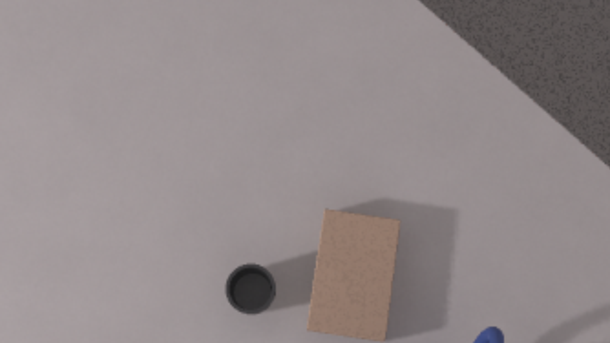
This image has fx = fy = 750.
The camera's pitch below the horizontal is 75°.
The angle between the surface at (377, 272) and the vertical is 90°.
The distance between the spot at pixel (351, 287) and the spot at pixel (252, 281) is 7.6 centimetres.
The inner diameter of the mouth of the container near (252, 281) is 3.1 centimetres.
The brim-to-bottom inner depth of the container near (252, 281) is 2.5 centimetres.
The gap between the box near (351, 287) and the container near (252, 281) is 2.6 centimetres.
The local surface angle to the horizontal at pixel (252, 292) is 0°.
